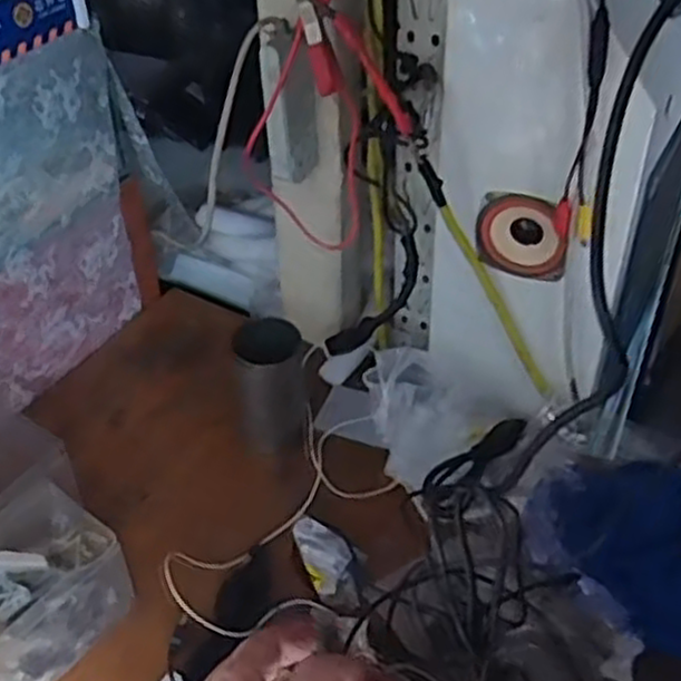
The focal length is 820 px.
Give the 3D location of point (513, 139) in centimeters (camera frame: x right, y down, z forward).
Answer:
(12.5, -15.0, 63.3)

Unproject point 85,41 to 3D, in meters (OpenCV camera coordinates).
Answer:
(-0.239, -0.279, 0.737)

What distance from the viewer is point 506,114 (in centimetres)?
62.2

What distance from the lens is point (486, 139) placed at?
641 mm

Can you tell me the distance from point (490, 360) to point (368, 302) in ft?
0.46

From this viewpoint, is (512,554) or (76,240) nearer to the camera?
(512,554)

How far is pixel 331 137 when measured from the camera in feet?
2.33

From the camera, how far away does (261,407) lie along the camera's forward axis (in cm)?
73.9

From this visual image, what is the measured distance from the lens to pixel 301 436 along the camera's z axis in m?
0.75

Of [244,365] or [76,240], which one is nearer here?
[244,365]

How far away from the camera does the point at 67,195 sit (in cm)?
77.6

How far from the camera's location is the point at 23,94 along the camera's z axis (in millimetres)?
692

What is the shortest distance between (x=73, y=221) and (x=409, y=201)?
1.083 feet

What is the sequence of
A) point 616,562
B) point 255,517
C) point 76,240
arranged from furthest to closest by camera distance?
point 76,240 → point 255,517 → point 616,562

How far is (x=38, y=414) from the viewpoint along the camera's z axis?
80.5 cm

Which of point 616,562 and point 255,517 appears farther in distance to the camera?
point 255,517

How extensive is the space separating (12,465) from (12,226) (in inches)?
8.99

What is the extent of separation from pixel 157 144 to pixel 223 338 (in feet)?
1.58

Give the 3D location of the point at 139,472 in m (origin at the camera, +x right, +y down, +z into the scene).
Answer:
(-0.191, 0.124, 0.760)

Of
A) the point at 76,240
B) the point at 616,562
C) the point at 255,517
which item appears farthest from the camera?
the point at 76,240

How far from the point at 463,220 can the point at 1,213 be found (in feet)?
1.34

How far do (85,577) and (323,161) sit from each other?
40.3cm

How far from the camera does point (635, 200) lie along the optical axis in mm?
679
